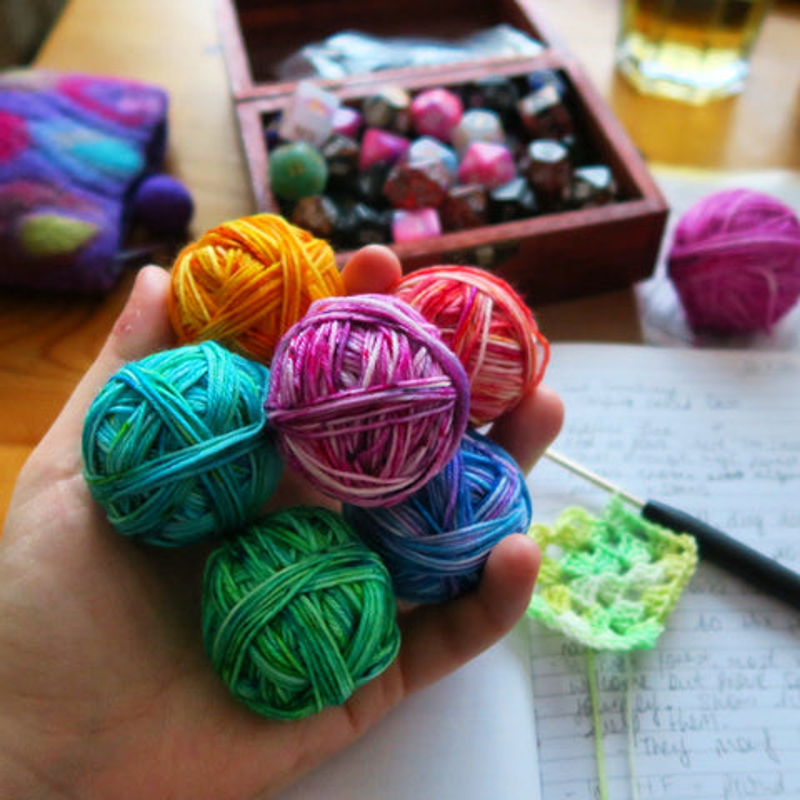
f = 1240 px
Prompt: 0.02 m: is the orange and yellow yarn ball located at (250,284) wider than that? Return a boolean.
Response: True

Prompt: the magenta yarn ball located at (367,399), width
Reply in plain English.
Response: Maybe 0.041 m.

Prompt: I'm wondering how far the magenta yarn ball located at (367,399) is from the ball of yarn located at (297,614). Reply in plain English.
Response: About 0.047 m, straight-line.

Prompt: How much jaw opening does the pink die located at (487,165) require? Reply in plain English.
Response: 0.017 m

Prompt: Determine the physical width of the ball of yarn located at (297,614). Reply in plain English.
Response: It measures about 0.040 m.

